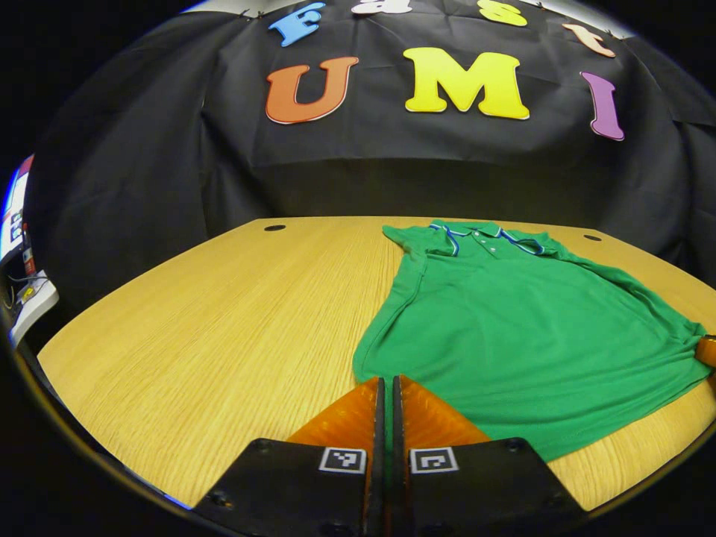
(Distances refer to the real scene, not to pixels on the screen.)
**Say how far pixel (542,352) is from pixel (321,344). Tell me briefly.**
17.9 cm or so.

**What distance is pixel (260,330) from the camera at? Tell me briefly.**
About 19.7 cm from the camera.

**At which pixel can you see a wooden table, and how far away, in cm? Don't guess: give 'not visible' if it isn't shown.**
(202,335), 18.4 cm

